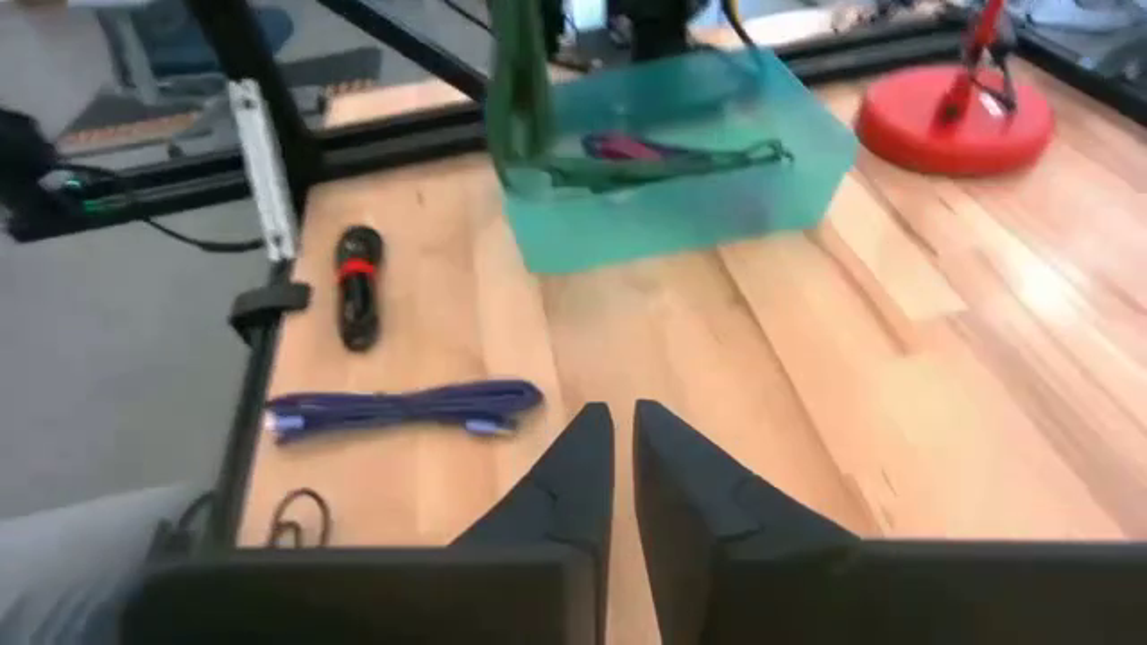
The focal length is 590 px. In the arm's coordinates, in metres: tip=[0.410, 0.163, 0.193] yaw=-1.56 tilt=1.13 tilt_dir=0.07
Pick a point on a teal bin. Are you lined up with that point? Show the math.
Teal bin: at (672, 153)
Going straight down, the gripper lands: below the image
Gap right in the image ≈ 0.055 m
Gap up in the image ≈ 0.387 m
Image right, in the arm's axes = (cos(yaw), sin(yaw)) = (cos(-1.56), sin(-1.56)) = (0.011, -1.000)
Image up, in the arm's axes = (-sin(yaw), cos(yaw)) = (1.000, 0.011)
Move = gap right · image right + gap up · image up = 0.055 · (0.011, -1.000) + 0.387 · (1.000, 0.011) = (0.388, -0.051) m
Goal = tip + move = (0.410, 0.163) + (0.388, -0.051) = (0.798, 0.112) m
Length of the move = √(0.388² + (-0.051)²) = 0.391 m
Lined up (within 0.02 m)? 0.391 ≥ 0.02, so no
